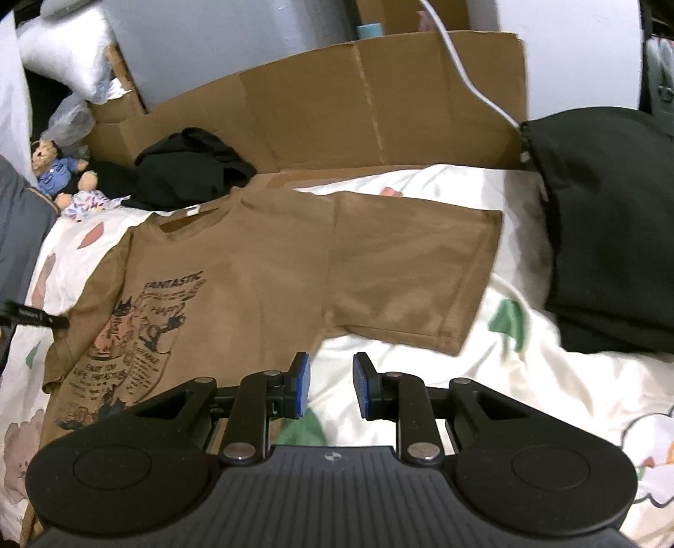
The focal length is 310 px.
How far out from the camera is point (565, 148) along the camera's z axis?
237 mm

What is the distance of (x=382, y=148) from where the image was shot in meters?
0.48

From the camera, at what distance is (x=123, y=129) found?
1.911 ft

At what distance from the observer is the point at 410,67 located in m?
0.35

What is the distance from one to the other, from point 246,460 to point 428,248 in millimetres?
296

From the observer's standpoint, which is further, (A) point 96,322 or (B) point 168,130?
(B) point 168,130

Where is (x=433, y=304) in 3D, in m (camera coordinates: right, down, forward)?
(0.088, 0.016, 0.273)

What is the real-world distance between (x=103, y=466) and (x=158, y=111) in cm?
77.7

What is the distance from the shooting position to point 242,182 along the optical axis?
0.59m

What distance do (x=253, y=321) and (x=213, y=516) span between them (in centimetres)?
28.2

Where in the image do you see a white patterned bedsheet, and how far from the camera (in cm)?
(548, 380), 20.7 cm

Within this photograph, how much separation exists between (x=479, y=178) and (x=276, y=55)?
411 mm

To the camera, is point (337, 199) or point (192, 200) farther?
point (192, 200)

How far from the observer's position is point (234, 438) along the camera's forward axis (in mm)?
61

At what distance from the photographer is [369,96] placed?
0.41m

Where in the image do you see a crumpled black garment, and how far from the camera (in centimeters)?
(190, 173), 53.4 centimeters

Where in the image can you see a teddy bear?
(55, 173)

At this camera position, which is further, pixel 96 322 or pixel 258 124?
pixel 258 124

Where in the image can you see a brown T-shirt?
(261,287)

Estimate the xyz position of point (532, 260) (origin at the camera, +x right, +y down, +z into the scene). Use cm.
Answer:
(20.5, -2.7, 28.3)

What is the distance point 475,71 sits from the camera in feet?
1.03
